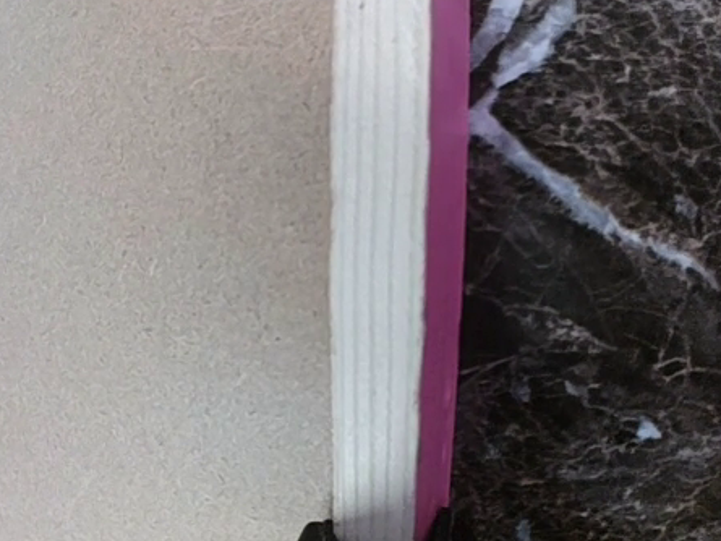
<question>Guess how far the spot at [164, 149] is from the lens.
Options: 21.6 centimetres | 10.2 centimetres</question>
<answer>10.2 centimetres</answer>
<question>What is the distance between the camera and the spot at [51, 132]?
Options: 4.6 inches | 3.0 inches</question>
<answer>4.6 inches</answer>
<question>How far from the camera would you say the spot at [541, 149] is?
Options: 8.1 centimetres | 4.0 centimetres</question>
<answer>8.1 centimetres</answer>
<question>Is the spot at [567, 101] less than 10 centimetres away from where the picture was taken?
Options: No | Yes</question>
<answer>Yes</answer>
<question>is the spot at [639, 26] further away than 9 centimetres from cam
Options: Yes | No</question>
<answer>No</answer>
